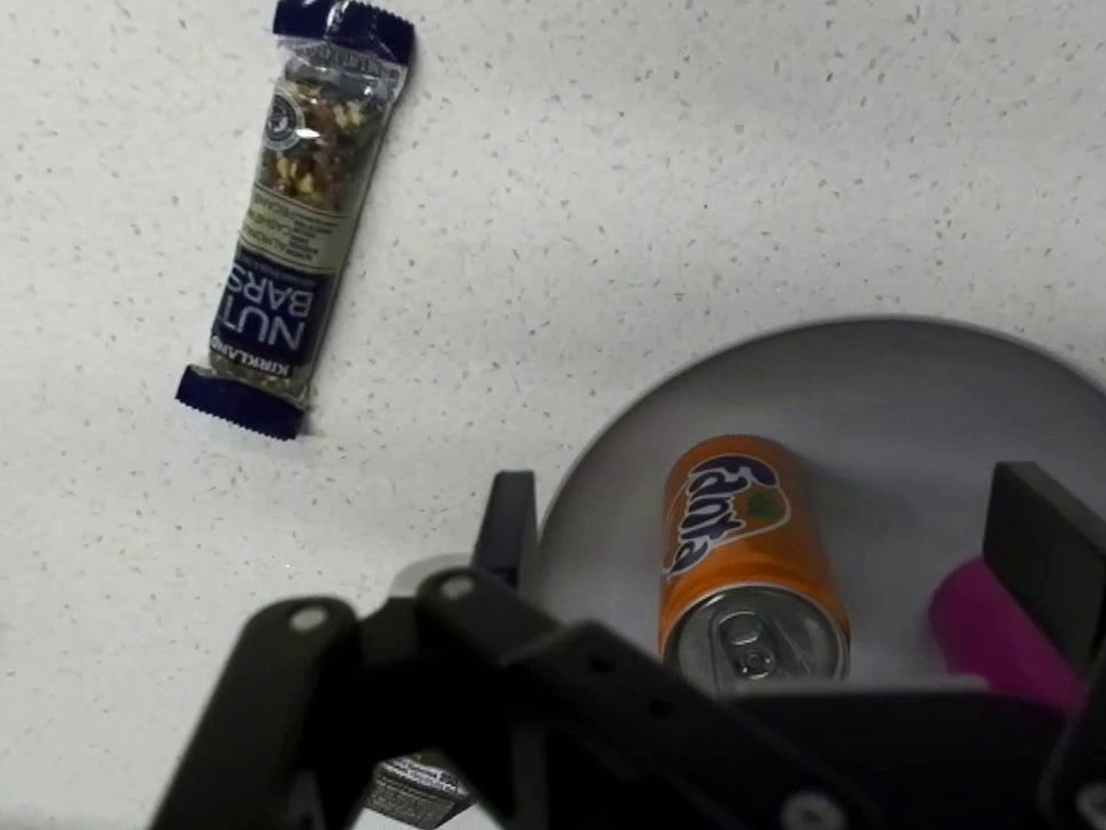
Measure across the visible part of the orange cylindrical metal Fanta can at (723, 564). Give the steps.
True span ≈ 5.1 cm
Edge pixels: (661, 573), (823, 550)
Apparent span = √((823 − 661)² + (573 − 550)²) = 164 px
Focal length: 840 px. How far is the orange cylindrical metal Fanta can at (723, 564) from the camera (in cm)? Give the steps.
Distance from the camera = focal length × true span ÷ apparent span = 840 × 5.1 ÷ 164 = 26.1 cm
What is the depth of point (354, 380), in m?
0.333
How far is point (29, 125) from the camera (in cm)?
30.1
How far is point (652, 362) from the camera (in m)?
0.322
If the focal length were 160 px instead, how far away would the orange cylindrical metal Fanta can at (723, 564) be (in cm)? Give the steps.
Distance from the camera = focal length × true span ÷ apparent span = 160 × 5.1 ÷ 164 = 5.0 cm
